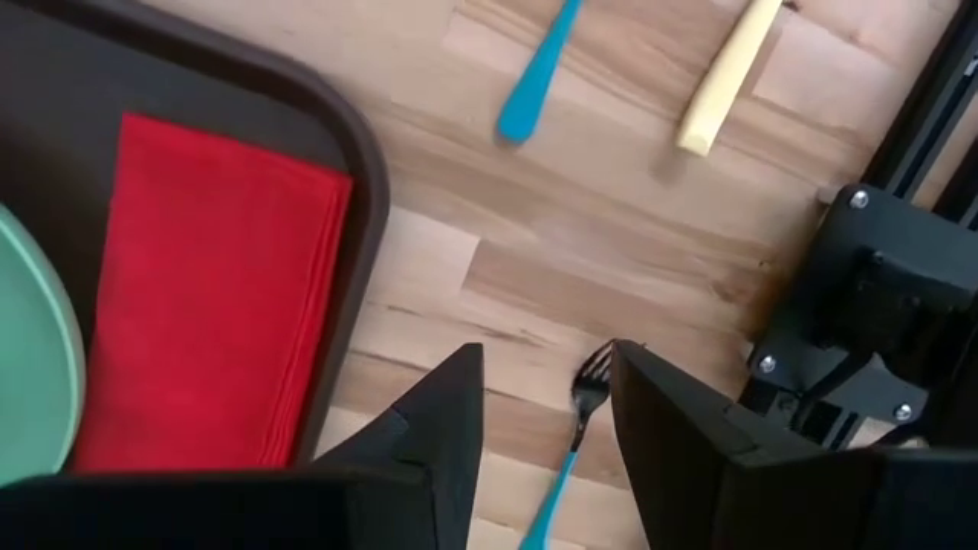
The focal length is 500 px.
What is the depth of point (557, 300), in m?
0.301
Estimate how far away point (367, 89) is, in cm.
26.0
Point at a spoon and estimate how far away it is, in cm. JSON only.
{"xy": [538, 80], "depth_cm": 26.5}
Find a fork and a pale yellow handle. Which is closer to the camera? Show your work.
Fork: at (573, 436), depth ≈ 32.8 cm
Pale yellow handle: at (728, 75), depth ≈ 26.6 cm
Comparison: 26.6 < 32.8
Closer: pale yellow handle
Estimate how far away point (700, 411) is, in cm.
7.0
